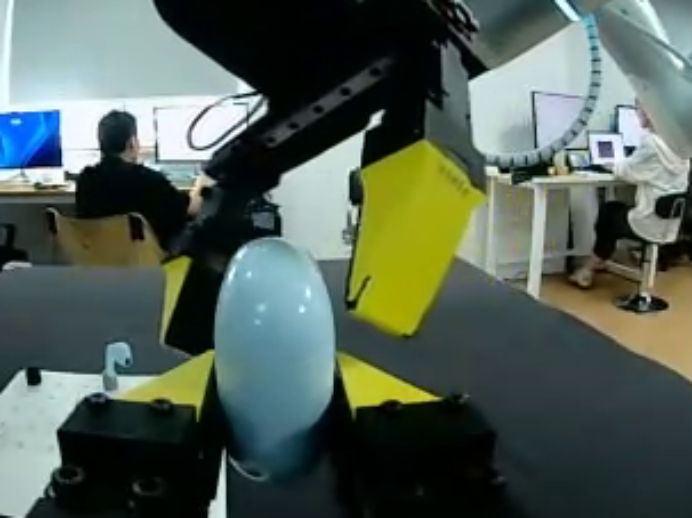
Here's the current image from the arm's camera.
1. Tell me if the point at 58,62 is farther away than the earbud case located at 275,329.
Yes
2. How far apart, point to point, are the earbud case located at 275,329 and the point at 569,240?
Approximately 341 cm
3. From the camera's point of view, is the point at 30,170 or the point at 569,240 farther away?
The point at 569,240
4. How far is the point at 546,78 to the point at 494,220?
Approximately 103 cm
5. How much more remote from the camera is the point at 546,78 than the point at 352,322?
Approximately 237 cm
